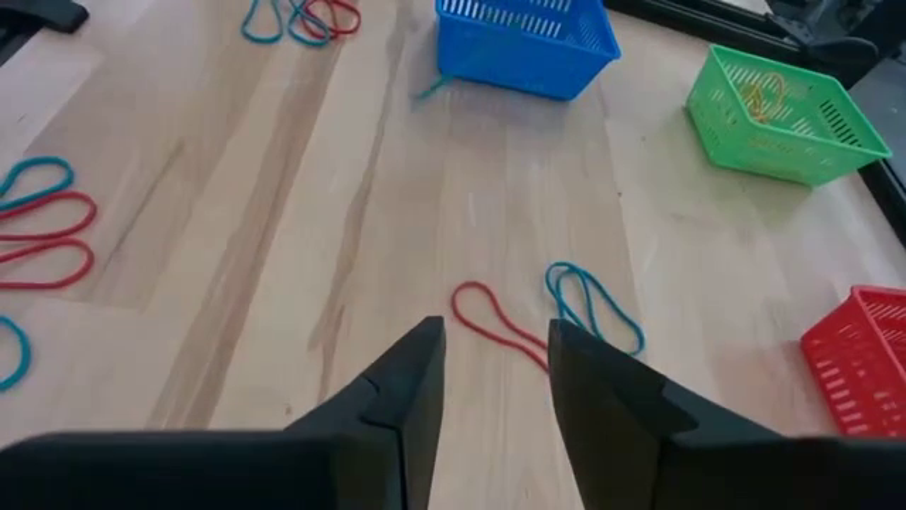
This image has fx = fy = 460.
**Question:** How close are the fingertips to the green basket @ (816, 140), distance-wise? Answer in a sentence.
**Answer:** Measured at the fingertips, my distance to the green basket @ (816, 140) is 16.1in.

